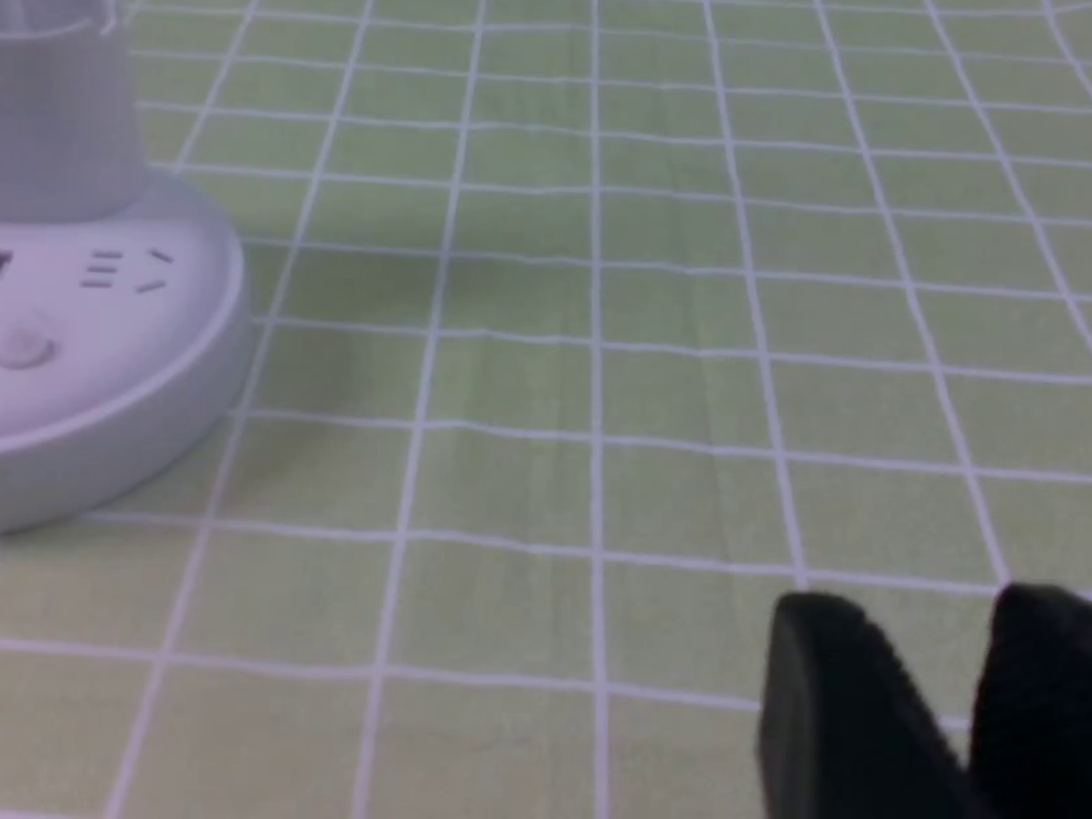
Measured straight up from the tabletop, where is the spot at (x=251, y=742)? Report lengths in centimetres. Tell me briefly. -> Relative to the tabletop, the height of the spot at (x=251, y=742) is 0.0 centimeters.
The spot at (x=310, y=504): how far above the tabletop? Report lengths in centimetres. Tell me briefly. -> Measured up from the tabletop, the spot at (x=310, y=504) is at 0.0 centimeters.
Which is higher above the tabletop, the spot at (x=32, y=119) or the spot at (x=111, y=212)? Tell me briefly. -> The one that's higher is the spot at (x=32, y=119).
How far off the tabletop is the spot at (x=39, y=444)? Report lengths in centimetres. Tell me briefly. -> The spot at (x=39, y=444) is 2.6 centimeters above the tabletop.
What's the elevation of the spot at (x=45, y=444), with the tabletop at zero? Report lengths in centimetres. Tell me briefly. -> Measured up from the tabletop, the spot at (x=45, y=444) is at 2.6 centimeters.
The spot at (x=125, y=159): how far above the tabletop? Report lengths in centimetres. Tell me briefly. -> Measured up from the tabletop, the spot at (x=125, y=159) is at 4.6 centimeters.
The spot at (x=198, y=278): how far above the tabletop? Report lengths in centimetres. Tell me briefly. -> Measured up from the tabletop, the spot at (x=198, y=278) is at 3.0 centimeters.
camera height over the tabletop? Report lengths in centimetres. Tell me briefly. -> The camera is 22.7 centimeters above the tabletop.
